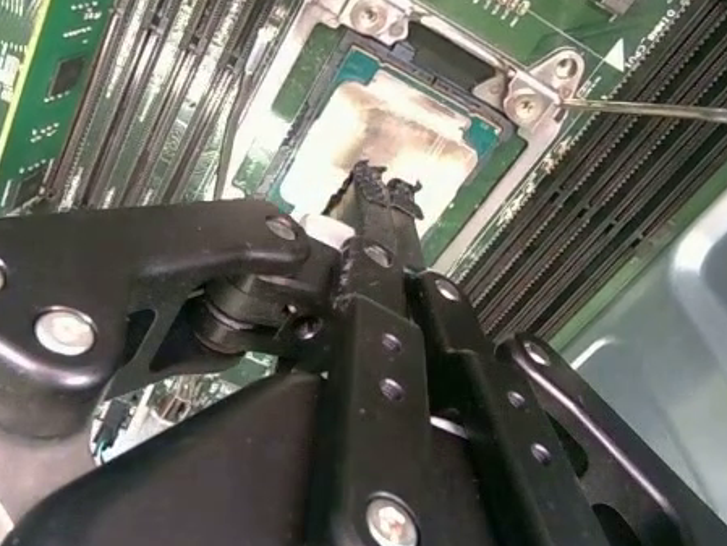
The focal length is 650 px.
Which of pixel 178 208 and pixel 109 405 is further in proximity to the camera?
pixel 109 405

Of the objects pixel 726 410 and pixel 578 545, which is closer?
pixel 578 545

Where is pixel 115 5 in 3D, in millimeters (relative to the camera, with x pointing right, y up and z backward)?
(-59, 64, -148)

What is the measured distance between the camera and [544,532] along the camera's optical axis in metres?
0.073

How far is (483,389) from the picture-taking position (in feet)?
0.312

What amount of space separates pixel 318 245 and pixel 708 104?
0.115 metres

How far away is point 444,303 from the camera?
124 mm

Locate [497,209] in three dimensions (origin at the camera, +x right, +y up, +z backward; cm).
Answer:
(3.9, 1.8, -18.7)

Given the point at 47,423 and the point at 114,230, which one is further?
the point at 114,230

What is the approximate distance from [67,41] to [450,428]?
0.115 m

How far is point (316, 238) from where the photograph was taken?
0.125 m

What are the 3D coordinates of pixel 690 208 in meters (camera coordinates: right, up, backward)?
(0.094, 0.019, -0.189)

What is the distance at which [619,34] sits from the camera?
159 mm

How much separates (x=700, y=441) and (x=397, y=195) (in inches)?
3.81

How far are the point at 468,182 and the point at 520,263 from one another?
33 mm

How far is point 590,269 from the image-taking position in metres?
0.199

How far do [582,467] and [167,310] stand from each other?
70mm

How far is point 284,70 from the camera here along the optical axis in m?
0.161

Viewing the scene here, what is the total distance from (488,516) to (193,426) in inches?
1.49

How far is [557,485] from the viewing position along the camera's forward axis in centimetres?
8.3

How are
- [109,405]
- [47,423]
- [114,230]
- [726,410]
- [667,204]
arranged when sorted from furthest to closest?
[109,405] > [667,204] > [726,410] > [114,230] > [47,423]

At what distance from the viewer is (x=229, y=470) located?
0.067 m

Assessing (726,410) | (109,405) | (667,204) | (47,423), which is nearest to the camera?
(47,423)
